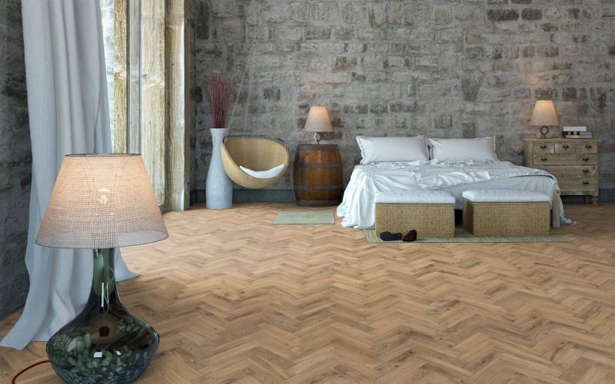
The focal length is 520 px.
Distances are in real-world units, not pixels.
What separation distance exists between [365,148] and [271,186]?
140 centimetres

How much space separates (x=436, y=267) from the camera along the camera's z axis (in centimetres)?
344

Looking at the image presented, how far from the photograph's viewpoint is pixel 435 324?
238 cm

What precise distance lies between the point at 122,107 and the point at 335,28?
3.32 metres

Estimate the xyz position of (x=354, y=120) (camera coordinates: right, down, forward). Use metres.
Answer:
(0.63, -0.96, 6.91)

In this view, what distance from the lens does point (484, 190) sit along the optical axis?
463 centimetres

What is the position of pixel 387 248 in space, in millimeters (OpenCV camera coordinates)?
(630, 443, 4062)

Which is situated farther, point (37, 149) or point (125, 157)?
point (37, 149)

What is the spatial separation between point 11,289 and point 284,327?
131cm

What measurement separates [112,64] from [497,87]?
4866 millimetres

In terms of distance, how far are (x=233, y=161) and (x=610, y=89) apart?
505 centimetres

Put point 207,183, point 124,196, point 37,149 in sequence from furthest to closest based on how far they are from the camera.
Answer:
point 207,183, point 37,149, point 124,196

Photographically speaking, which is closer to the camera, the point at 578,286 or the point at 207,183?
the point at 578,286

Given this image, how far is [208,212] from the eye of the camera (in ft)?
19.4

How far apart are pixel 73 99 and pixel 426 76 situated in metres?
5.25

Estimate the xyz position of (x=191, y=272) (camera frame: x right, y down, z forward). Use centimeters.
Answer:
(-75, 52, 333)

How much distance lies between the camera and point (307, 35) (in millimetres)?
6824

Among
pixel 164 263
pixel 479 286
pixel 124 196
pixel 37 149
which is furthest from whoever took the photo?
pixel 164 263

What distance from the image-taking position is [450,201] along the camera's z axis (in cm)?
439

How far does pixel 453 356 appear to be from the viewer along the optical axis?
6.66ft

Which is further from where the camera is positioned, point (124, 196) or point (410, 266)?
point (410, 266)

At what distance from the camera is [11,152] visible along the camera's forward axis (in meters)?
2.40

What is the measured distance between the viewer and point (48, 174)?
236cm
